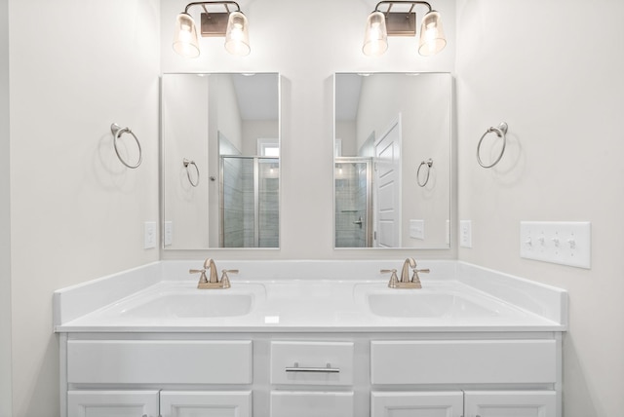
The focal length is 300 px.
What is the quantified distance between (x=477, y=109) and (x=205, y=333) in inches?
52.6

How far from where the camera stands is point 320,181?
1.43 metres

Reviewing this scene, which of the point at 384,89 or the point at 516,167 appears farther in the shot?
the point at 384,89

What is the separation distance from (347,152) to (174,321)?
3.24ft

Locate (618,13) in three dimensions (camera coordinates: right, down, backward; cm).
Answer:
(72, -46, -70)

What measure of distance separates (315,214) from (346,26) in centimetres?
91

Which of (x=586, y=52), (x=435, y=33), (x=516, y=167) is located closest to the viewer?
(x=586, y=52)

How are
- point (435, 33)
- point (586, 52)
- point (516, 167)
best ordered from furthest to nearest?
point (435, 33), point (516, 167), point (586, 52)

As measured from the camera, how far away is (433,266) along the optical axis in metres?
1.40

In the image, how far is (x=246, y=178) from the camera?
1421 mm

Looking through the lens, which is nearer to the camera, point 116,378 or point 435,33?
point 116,378

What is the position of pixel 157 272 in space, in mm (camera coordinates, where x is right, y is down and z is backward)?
(-712, 294, -1377)

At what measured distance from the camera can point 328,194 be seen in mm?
1427

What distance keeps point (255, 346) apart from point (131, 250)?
69cm

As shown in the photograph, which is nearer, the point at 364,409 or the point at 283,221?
the point at 364,409

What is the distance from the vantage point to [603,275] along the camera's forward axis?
0.74 m

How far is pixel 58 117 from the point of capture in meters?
0.86

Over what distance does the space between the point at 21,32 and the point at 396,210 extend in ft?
4.54

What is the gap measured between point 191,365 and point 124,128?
88cm

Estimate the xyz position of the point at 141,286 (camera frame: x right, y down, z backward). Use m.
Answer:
(-0.72, 0.33, -1.26)

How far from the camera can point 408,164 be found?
4.63ft

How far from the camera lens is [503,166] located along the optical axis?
3.60ft

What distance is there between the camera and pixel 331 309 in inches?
39.8
